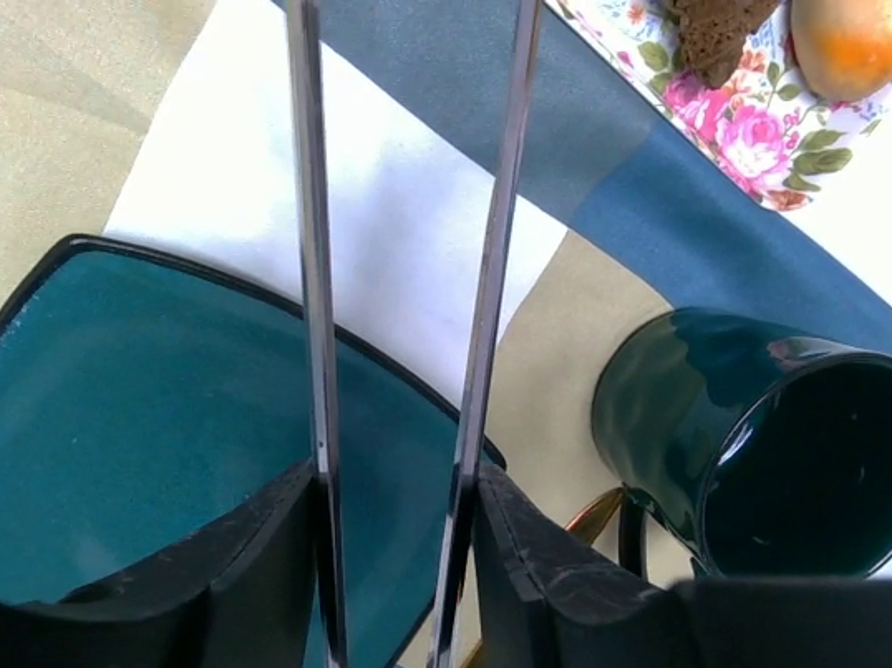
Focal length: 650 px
[request] How far do I shift left or right to line up with the floral tray at pixel (773, 136)?
1) 14.1 cm right 2) 14.1 cm left
[reply] 1
[request] How much more forward travel do the fingers need to be level with the floral tray at pixel (773, 136)?
1) 24.9 cm 2) 39.2 cm 3) 15.8 cm 4) 10.1 cm
[reply] 3
